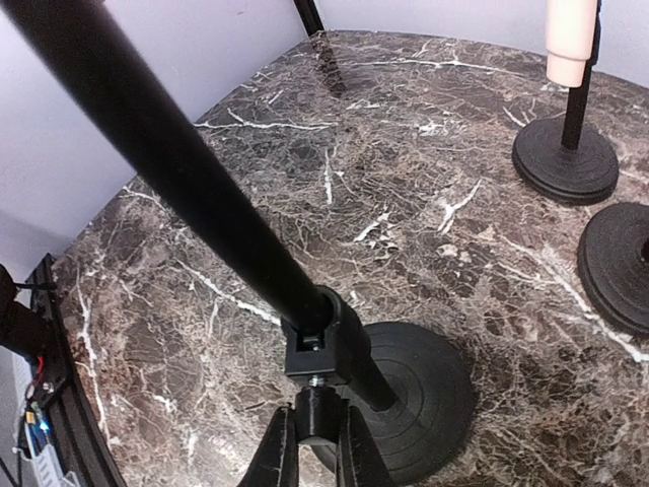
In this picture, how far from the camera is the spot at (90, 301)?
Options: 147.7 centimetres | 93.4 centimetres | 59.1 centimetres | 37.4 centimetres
37.4 centimetres
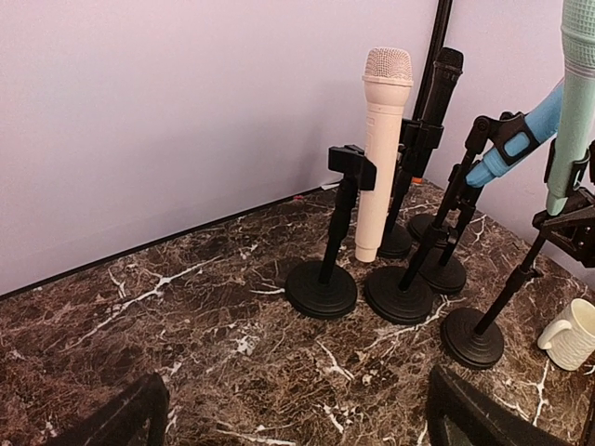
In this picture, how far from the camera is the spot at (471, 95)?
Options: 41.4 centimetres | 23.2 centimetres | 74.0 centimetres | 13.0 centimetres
74.0 centimetres
